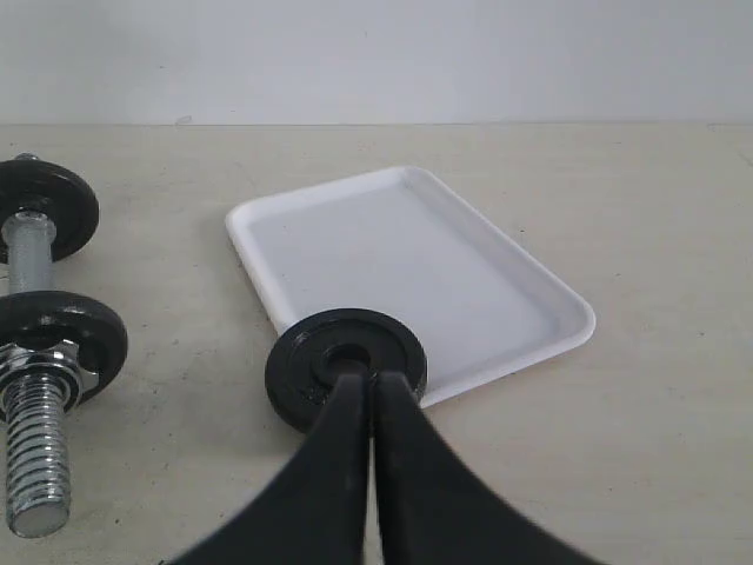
Question: Estimate the distance between the fingertips and the plate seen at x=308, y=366. (in m)
Answer: 0.219 m

Question: lateral offset of the tray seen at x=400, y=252 from the gripper fingers, in m?
Answer: Right 0.025 m

Question: Along the approach direction, how far must the gripper still advance to reach the tray, in m?
Answer: 0.336 m

